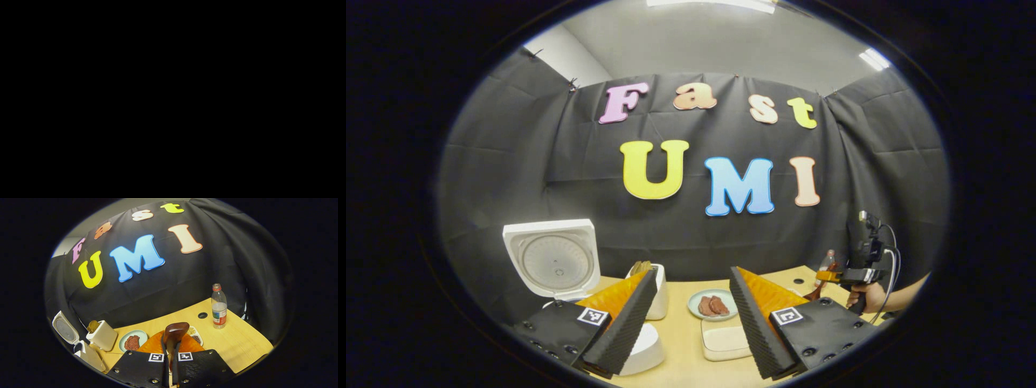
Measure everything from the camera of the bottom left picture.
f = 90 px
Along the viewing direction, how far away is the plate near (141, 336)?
39.1 centimetres.
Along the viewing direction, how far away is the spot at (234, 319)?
31.5 centimetres.
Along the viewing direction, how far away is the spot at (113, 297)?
49.3 centimetres.
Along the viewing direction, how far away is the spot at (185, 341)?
9.4 centimetres.
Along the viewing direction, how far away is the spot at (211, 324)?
35.3 centimetres.
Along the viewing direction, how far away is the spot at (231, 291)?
52.3 centimetres.
